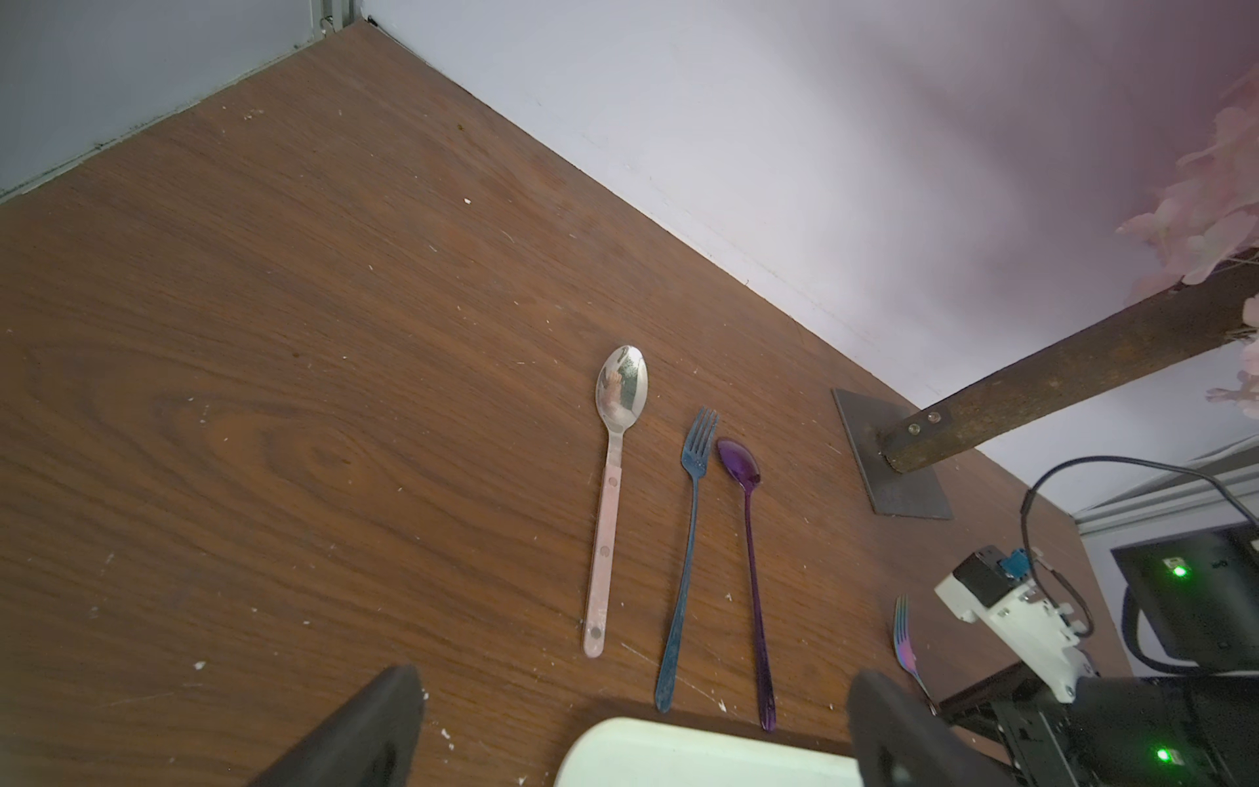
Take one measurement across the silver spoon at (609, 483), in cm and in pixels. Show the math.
Actual size ≈ 21.3 cm
Endpoints: (588, 656), (627, 346)
Size in the image = √((627 - 588)² + (656 - 346)²) = 312 px
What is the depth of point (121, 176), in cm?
27.2
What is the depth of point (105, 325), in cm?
23.1
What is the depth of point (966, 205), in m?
0.458
